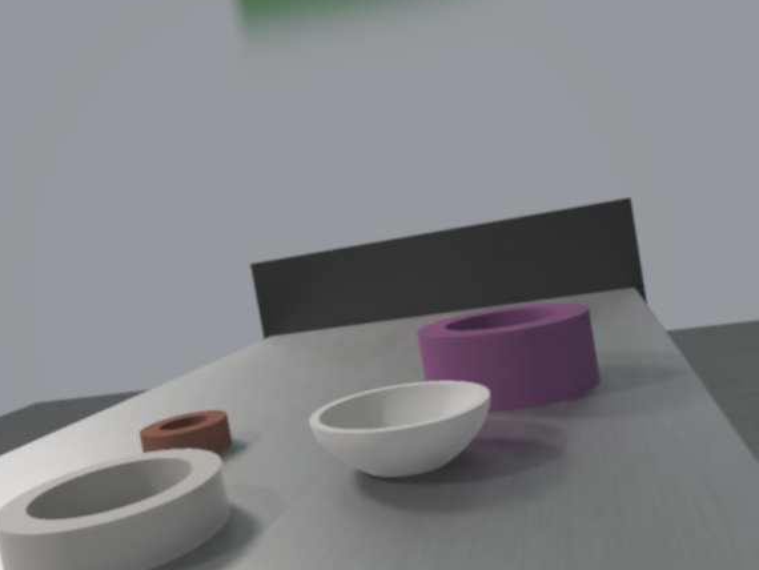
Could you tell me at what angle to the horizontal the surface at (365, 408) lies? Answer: 67 deg.
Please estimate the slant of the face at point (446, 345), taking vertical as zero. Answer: 0 deg.
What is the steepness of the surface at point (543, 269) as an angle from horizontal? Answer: 90 deg.
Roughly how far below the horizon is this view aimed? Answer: 4 deg.
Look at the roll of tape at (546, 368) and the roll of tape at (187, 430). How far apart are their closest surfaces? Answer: 135 mm.
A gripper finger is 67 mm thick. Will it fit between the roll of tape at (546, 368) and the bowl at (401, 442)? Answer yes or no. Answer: No.
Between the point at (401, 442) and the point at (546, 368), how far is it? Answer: 143 mm.
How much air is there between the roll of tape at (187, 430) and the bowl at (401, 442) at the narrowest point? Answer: 92 mm.
